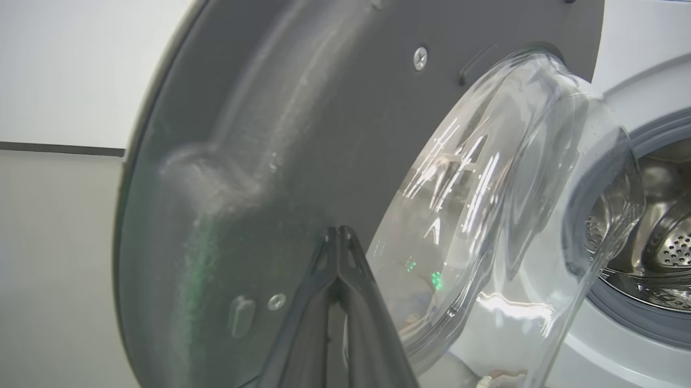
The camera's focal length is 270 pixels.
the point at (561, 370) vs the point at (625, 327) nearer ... point at (625, 327)
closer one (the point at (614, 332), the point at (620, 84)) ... point at (620, 84)
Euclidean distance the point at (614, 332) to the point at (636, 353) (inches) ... 1.6
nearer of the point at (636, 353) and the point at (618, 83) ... point at (618, 83)
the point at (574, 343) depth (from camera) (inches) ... 15.8
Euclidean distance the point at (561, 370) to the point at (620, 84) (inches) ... 17.4
